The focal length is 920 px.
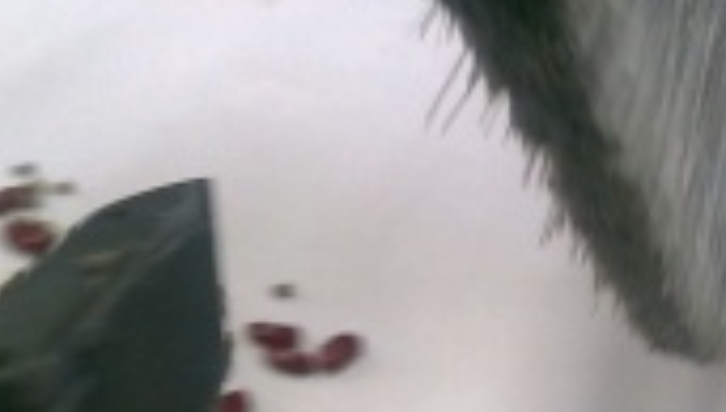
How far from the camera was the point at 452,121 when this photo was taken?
410 millimetres

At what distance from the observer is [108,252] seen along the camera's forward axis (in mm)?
89

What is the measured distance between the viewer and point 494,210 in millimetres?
363

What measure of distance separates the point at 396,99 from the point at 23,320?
34.5cm

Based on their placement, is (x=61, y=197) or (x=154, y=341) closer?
(x=154, y=341)

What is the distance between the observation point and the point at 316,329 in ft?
0.972

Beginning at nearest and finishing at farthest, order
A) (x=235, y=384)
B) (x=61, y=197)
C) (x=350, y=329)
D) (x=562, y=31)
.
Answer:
(x=562, y=31) < (x=235, y=384) < (x=350, y=329) < (x=61, y=197)

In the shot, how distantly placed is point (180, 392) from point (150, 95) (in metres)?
0.304

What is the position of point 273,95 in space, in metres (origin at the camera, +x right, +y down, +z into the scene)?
(-0.036, -0.047, 0.400)

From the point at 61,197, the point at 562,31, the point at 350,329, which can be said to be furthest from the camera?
the point at 61,197

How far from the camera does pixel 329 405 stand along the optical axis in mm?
273

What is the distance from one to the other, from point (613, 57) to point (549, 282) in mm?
255

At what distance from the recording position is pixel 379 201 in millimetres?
354

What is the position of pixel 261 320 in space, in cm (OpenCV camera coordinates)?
(-3.0, 3.6, 29.4)

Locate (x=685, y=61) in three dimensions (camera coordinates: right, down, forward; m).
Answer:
(0.037, -0.017, 0.103)

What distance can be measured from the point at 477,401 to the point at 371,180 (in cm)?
11.3

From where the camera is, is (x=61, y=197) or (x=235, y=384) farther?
(x=61, y=197)

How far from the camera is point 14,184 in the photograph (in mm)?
325

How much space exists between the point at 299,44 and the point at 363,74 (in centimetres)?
3.5

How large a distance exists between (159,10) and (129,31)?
0.079 feet

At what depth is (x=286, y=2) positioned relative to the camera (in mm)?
471

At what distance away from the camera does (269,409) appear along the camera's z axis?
26.8cm
